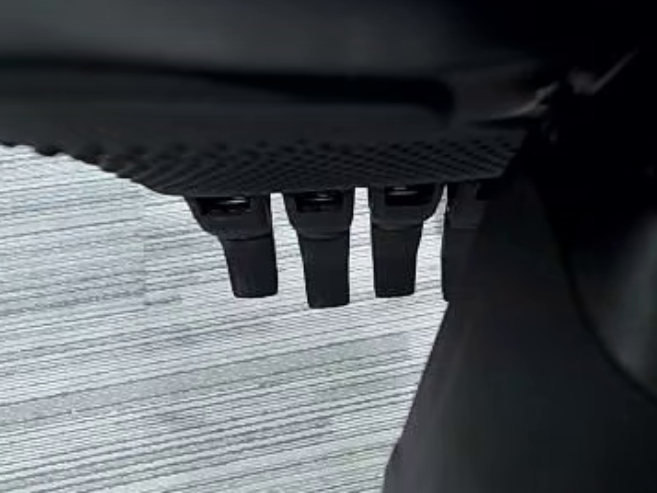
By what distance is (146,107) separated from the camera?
64mm

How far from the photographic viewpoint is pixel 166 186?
0.305ft

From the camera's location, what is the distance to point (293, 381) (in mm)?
650

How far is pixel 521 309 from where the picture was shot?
63 millimetres

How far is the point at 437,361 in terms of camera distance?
0.283 feet

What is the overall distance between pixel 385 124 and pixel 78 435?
0.663 metres

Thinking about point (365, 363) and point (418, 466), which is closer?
point (418, 466)

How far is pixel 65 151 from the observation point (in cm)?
7.7

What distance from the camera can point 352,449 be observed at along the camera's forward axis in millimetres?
623

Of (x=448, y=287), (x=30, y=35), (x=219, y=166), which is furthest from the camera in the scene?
(x=448, y=287)

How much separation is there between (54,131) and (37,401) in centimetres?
66.4

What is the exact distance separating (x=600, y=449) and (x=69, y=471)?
0.672m

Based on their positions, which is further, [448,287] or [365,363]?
[365,363]

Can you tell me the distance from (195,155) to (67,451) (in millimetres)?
646

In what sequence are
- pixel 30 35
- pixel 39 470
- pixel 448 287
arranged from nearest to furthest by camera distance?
1. pixel 30 35
2. pixel 448 287
3. pixel 39 470

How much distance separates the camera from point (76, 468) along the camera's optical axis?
616 mm

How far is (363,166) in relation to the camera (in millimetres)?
82

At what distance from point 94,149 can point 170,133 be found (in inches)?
0.53

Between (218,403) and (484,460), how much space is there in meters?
0.608

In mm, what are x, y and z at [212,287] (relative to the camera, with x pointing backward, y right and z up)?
(-690, -141, -50)

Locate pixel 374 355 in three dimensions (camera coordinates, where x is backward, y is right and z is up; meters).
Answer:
(-0.662, 0.055, -0.130)

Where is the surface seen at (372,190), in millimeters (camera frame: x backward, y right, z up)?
(-134, 11, 14)

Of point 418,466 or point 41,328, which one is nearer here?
point 418,466
